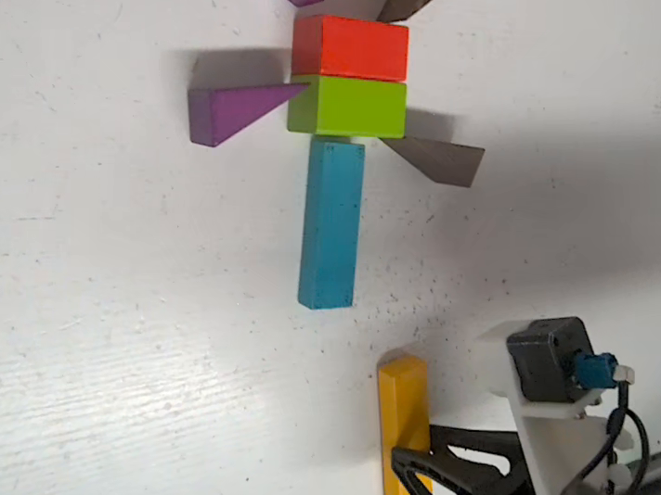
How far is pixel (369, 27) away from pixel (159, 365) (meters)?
0.204 m

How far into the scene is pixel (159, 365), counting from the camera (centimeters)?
33.1 cm

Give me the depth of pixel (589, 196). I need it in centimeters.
52.0 cm

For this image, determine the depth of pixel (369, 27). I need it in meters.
0.335 m

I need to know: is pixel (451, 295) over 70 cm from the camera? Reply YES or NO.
NO

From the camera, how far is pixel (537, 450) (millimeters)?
328 mm

